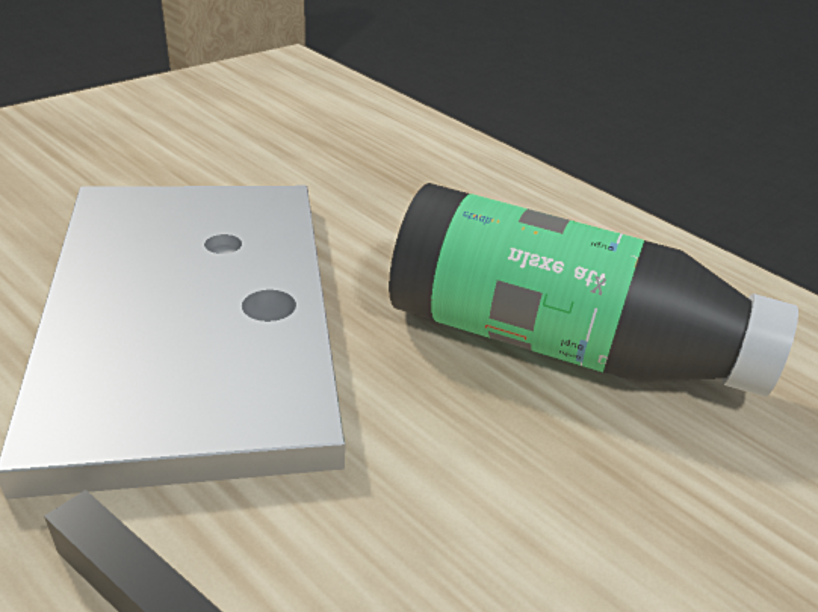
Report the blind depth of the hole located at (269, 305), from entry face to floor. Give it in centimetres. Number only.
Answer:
1
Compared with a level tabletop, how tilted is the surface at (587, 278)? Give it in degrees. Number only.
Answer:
43
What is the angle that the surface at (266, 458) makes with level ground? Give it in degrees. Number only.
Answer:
89
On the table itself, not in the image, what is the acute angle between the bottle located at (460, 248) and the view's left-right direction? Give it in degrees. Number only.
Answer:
22
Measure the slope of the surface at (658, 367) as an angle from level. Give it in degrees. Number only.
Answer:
77
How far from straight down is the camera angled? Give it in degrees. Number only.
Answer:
54
